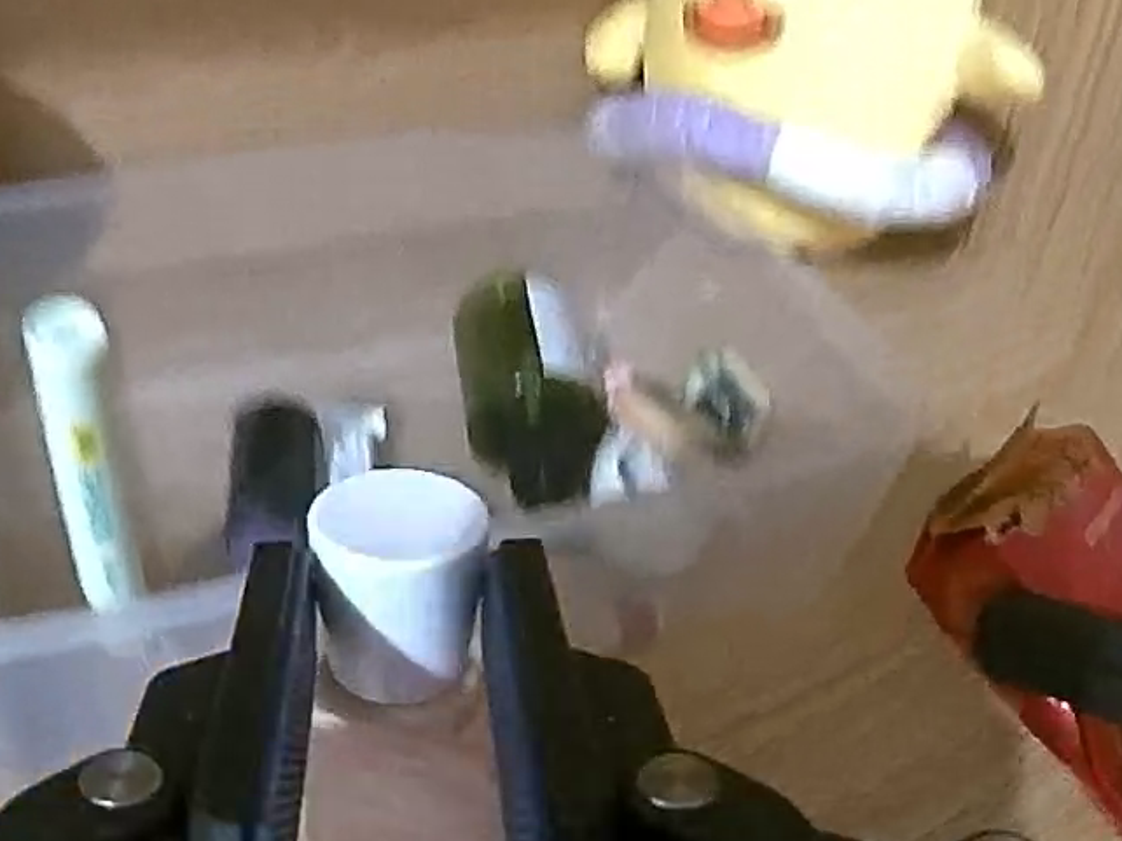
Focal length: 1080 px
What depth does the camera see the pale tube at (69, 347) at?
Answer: 0.195 metres
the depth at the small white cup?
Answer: 0.117 metres
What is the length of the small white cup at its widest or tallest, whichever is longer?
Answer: 0.028 metres
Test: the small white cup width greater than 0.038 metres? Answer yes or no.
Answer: no
